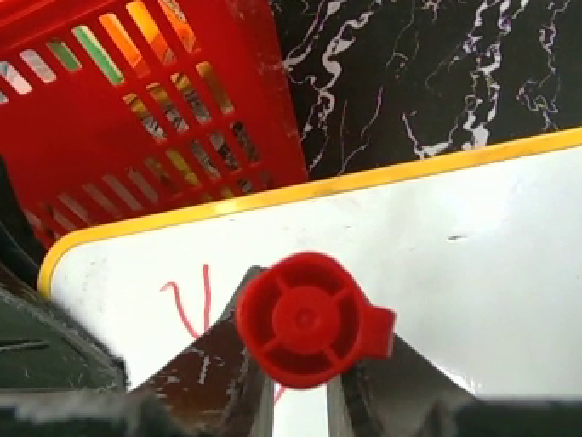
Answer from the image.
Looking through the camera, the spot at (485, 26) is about 53 cm away.
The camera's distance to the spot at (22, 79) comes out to 36 cm.
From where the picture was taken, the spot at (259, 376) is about 9 cm away.
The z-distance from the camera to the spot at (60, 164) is 40 cm.
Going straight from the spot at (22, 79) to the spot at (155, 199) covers 12 cm.
